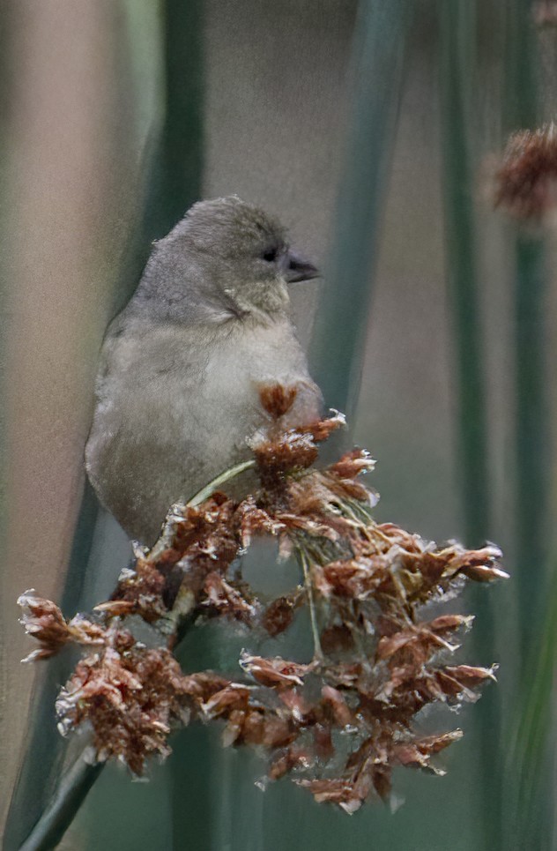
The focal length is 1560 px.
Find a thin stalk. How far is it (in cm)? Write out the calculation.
Position in the image: (311, 605)
Edge pixels: (302, 550), (320, 661)
Size in the image = √((320 - 302)² + (661 - 550)²) = 112 px
True size ≈ 2.1 cm
Distance from the camera = focal length · true size / size in the image = 1560 · 2.1 / 112 = 29.2 cm
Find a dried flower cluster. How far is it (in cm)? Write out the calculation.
Position in the image: (277, 693)
Edge pixels: (33, 654), (502, 573)
Size in the image = √((502 - 33)² + (654 - 573)²) = 476 px
True size ≈ 8.8 cm
Distance from the camera = focal length · true size / size in the image = 1560 · 8.8 / 476 = 28.8 cm
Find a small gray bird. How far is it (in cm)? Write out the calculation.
Position in the image: (196, 362)
Edge pixels: (125, 529), (260, 212)
Size in the image = √((260 - 125)² + (529 - 212)²) = 345 px
True size ≈ 7.1 cm
Distance from the camera = focal length · true size / size in the image = 1560 · 7.1 / 345 = 32.1 cm
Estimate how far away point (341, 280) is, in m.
0.335
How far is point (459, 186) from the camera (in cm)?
35.2
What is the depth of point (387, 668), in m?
0.286
